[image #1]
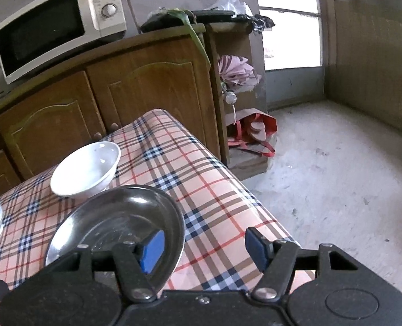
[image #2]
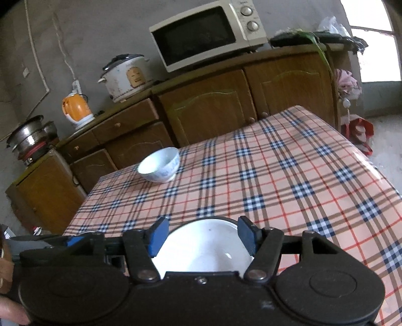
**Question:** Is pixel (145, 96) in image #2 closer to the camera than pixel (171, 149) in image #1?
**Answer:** No

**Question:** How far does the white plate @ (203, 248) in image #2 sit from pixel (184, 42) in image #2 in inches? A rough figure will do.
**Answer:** 30

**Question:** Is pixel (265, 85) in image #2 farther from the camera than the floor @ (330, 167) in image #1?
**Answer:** No

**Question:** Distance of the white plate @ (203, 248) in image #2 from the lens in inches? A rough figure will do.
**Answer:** 11

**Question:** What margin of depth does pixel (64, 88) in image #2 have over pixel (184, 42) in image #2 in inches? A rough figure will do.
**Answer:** 20

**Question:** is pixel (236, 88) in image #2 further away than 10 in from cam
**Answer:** Yes

